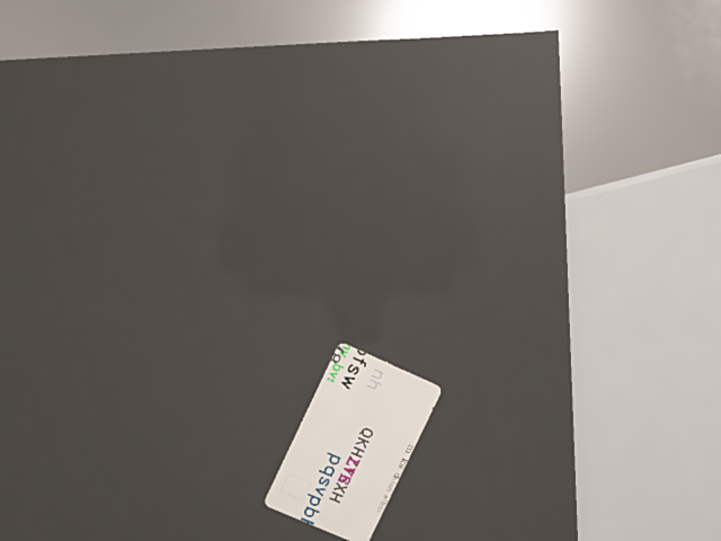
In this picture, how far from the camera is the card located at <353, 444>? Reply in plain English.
In camera coordinates, the card located at <353, 444> has a depth of 26.3 cm.

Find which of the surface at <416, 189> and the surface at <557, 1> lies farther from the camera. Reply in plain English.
For the surface at <416, 189> versus the surface at <557, 1>, the deeper object is the surface at <557, 1>.

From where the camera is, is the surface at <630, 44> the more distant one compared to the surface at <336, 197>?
Yes.

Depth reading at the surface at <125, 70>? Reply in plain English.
In this image, the depth of the surface at <125, 70> is roughly 24.4 cm.

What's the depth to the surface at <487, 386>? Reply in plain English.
The distance between the lens and the surface at <487, 386> is 26.6 cm.

